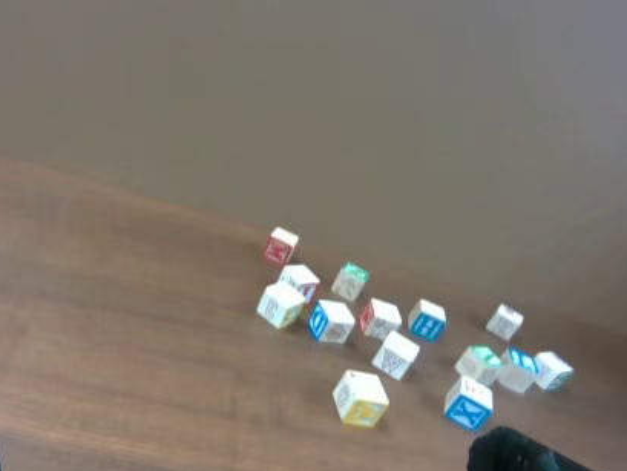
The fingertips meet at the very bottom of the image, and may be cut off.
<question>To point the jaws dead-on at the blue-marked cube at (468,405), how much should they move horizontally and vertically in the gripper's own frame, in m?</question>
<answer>Move 0.20 m to the right and 0.22 m down.</answer>
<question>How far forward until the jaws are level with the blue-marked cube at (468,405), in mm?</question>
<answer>Something like 270 mm.</answer>
